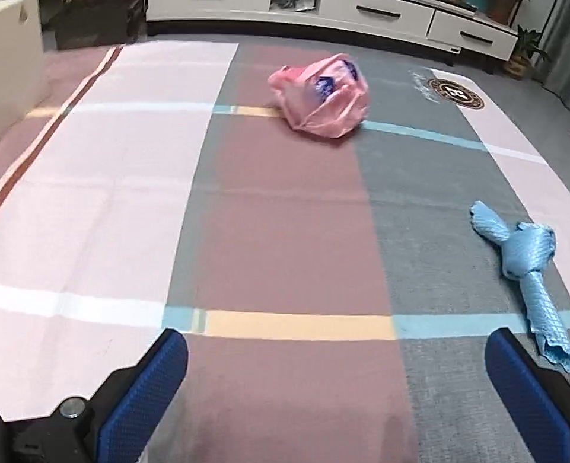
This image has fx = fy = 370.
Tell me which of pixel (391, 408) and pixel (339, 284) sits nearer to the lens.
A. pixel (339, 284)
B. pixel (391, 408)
B
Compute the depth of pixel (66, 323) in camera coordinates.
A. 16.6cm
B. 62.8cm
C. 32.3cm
A
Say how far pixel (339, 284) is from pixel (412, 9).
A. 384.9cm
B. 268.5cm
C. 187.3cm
C
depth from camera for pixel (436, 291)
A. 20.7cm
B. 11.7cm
A
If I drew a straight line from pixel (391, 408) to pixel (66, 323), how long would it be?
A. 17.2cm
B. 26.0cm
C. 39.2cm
A
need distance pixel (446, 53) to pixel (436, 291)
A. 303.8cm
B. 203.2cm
B
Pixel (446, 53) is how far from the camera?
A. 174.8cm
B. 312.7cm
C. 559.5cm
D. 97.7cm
A
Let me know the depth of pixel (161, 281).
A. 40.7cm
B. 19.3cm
B
